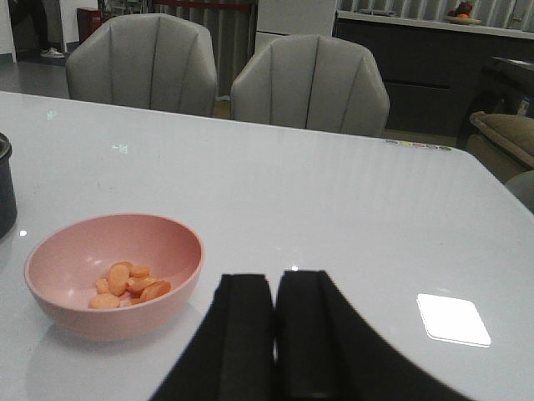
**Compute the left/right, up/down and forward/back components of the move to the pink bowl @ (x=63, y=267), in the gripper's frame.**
Left by 172 mm / down by 111 mm / forward by 202 mm.

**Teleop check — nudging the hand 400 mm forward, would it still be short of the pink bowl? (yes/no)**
No.

